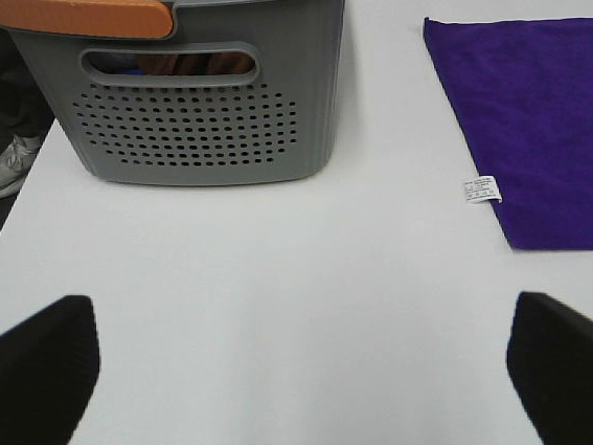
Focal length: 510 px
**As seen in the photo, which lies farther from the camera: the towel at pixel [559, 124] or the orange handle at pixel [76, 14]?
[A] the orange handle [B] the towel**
B

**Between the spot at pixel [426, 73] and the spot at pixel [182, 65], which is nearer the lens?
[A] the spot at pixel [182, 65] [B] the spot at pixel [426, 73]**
A

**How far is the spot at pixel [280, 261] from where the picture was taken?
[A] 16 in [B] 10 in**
A

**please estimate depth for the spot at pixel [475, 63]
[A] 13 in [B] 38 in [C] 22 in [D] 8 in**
C

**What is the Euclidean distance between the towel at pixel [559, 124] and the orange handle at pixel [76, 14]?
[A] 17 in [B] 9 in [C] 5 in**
A

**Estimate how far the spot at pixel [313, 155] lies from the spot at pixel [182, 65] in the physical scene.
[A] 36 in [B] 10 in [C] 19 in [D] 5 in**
D

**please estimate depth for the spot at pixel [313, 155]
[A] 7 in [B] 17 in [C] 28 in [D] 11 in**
B

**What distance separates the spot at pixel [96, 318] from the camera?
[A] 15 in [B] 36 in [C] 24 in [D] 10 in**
A

